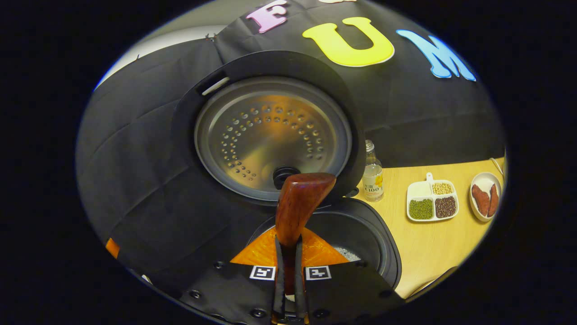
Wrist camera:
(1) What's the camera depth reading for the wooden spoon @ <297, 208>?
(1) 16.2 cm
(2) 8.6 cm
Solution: (2) 8.6 cm
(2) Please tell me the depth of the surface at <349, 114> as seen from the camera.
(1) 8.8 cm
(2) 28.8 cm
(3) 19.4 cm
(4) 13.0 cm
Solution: (4) 13.0 cm
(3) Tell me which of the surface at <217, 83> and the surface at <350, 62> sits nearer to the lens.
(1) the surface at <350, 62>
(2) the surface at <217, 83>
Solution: (2) the surface at <217, 83>
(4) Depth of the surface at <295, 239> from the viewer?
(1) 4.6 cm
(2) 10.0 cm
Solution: (2) 10.0 cm
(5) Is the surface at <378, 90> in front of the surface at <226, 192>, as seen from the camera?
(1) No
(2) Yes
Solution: (1) No
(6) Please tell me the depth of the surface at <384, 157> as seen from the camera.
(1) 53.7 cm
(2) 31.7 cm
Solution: (1) 53.7 cm
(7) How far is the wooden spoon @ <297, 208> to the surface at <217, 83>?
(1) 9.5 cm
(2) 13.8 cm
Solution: (2) 13.8 cm
